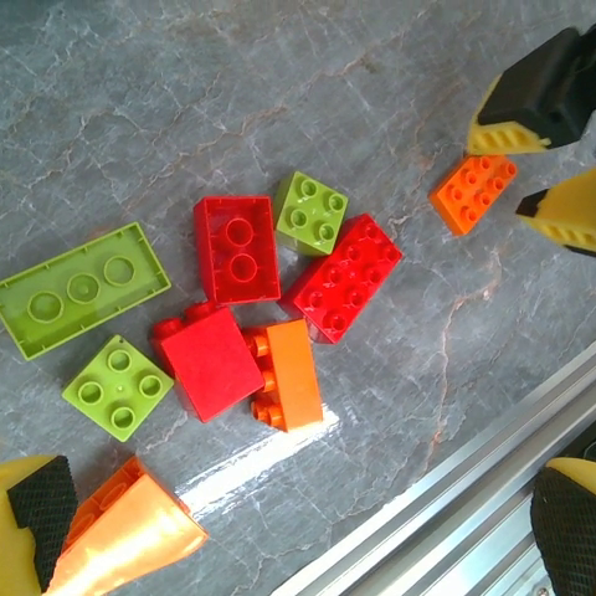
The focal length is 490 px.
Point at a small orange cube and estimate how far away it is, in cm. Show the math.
Position in the image: (465, 198)
Endpoints: (455, 171), (491, 205)
Span in pixels = sqrt((491 - 455)**2 + (205 - 171)**2) = 50 px
Physical span ~ 3.1 cm
Depth = focal length * physical span / span in pixels = 490 * 3.1 / 50 = 30.4 cm
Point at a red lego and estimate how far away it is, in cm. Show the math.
Position in the image: (235, 230)
Endpoints: (231, 198), (242, 302)
Span in pixels = sqrt((242 - 231)**2 + (302 - 198)**2) = 105 px
Physical span ~ 4.7 cm
Depth = focal length * physical span / span in pixels = 490 * 4.7 / 105 = 21.9 cm
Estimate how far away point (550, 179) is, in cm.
34.5
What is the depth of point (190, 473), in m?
0.225
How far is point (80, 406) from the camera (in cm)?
18.9
